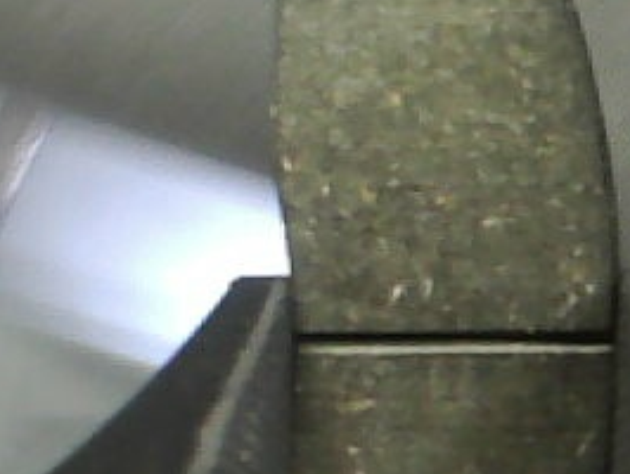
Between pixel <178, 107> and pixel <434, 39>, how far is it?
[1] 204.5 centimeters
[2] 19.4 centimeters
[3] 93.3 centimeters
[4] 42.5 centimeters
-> [2] 19.4 centimeters
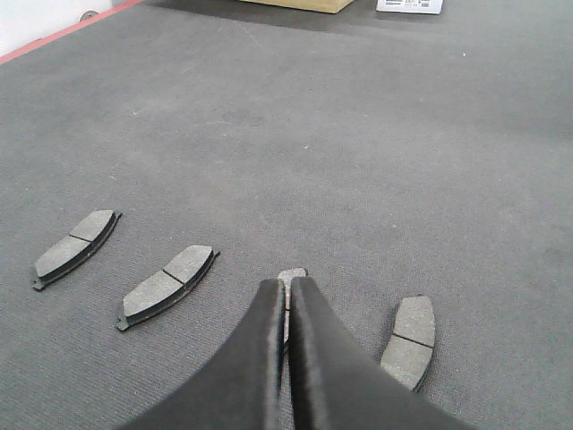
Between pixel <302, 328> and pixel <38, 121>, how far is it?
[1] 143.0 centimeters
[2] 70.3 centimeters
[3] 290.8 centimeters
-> [2] 70.3 centimeters
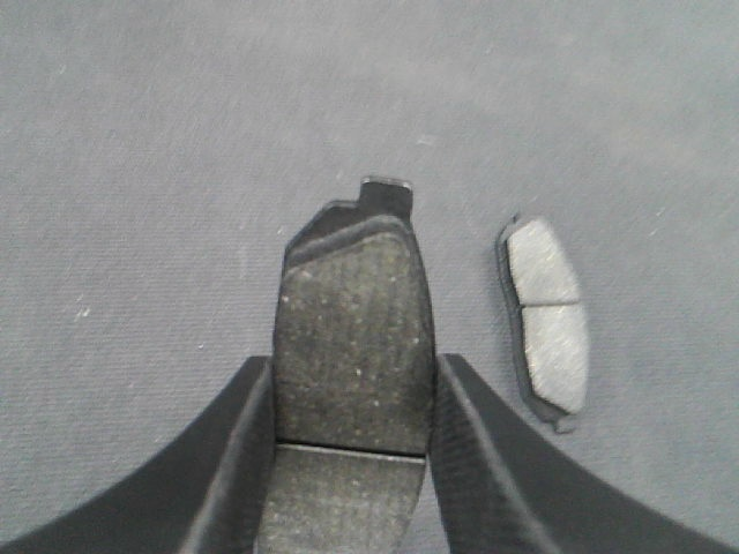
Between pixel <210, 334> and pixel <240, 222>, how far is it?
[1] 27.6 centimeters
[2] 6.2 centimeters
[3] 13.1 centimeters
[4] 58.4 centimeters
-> [2] 6.2 centimeters
